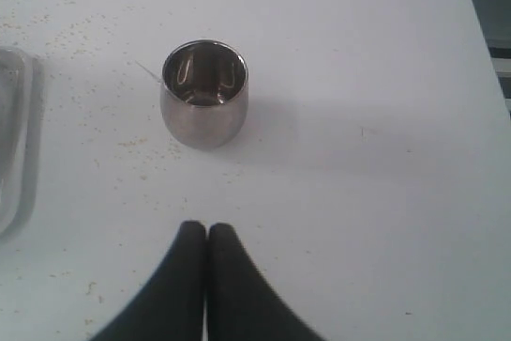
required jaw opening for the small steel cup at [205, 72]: 67 millimetres.
